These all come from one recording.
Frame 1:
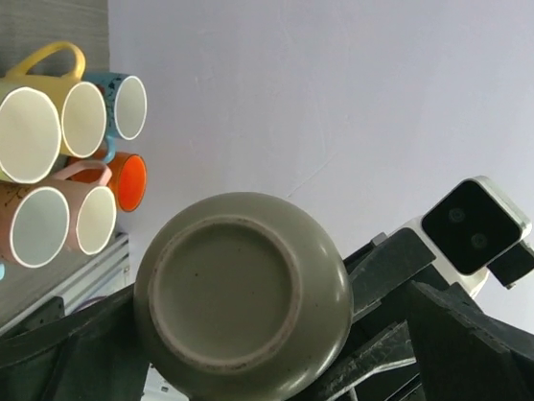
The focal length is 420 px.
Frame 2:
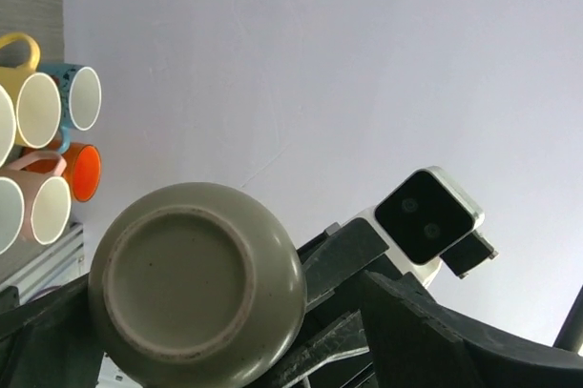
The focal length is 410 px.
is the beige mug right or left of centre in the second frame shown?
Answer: Left.
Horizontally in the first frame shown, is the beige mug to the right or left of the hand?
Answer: Left.
